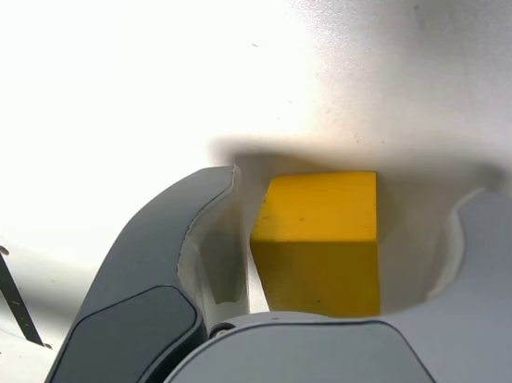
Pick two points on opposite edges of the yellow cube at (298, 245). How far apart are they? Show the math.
Physical size: about 3.8 cm
Edges: (251, 247), (377, 243)
Size in the image = sqrt((377 - 251)^2 + (247 - 243)^2) = 126 px
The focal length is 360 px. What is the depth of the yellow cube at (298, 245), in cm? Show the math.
Distance from the camera = focal length * physical size / size in the image = 360 * 3.8 / 126 = 10.9 cm
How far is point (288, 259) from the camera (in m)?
0.117
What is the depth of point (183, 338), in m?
0.065
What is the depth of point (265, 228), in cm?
12.0
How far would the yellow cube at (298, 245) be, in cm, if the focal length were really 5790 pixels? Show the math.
Distance from the camera = focal length * physical size / size in the image = 5790 * 3.8 / 126 = 174.6 cm
